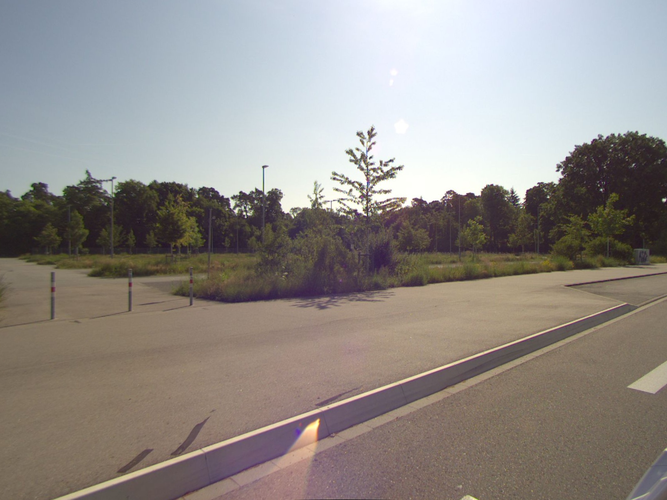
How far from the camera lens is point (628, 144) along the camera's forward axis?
62428 millimetres

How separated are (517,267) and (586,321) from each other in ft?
54.6

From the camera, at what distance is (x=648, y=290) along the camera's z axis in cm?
1403

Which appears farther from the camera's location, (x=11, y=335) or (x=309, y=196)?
(x=309, y=196)

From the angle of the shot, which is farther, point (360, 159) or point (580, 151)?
point (580, 151)

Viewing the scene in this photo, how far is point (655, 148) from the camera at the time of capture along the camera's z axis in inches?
2376

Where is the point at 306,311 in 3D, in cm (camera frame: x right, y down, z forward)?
(-59, 131, 913)

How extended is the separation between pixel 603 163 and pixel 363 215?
217 feet

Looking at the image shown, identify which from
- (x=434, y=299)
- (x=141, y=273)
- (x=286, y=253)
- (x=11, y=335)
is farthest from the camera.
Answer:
(x=141, y=273)

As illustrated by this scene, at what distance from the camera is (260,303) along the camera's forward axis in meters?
11.0

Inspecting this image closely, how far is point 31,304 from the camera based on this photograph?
1220 centimetres

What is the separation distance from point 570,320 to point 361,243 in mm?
11864

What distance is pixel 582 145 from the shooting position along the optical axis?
219 ft

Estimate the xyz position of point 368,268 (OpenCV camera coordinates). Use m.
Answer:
(1.45, 0.71, 17.08)

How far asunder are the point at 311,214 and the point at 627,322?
32397 mm

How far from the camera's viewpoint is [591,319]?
7844 millimetres

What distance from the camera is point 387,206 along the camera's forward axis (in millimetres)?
16258

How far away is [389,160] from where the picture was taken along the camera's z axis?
17.0 m

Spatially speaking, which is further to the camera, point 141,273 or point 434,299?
point 141,273

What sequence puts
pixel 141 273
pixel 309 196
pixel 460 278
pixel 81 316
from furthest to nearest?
pixel 309 196
pixel 141 273
pixel 460 278
pixel 81 316

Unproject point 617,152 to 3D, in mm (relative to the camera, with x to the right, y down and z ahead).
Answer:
(47026, -15549, 67048)

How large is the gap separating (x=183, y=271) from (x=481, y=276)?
67.7ft

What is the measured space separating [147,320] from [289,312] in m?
2.84
